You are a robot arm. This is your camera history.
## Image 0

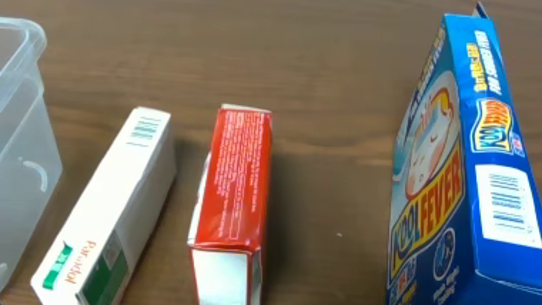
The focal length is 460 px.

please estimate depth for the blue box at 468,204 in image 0 It's roughly 0.160m from the lens.
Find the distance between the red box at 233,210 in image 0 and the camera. I'd estimate 0.193m.
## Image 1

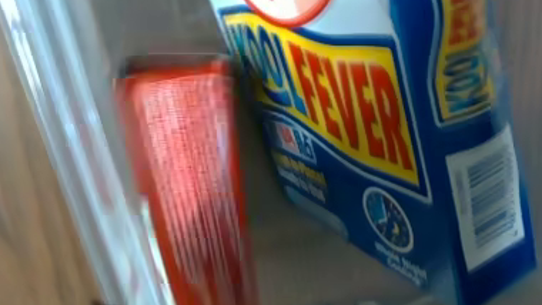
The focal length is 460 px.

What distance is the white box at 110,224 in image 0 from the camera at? The depth is 0.207m.
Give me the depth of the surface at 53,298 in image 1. Around 0.193m.
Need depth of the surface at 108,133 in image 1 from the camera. Looks like 0.185m.
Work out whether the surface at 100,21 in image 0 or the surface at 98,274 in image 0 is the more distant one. The surface at 100,21 in image 0 is deeper.
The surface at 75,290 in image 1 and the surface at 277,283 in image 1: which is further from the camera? Farther: the surface at 277,283 in image 1
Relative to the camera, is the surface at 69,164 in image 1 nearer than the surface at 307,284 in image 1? yes
